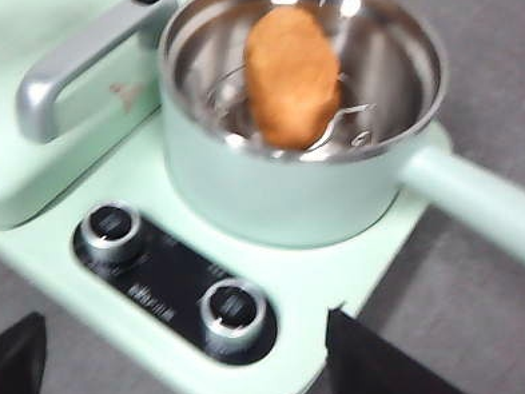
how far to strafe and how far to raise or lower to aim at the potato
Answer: Jog 6.0 cm to the right and 0.9 cm up.
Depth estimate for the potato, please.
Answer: I'd estimate 33.4 cm.
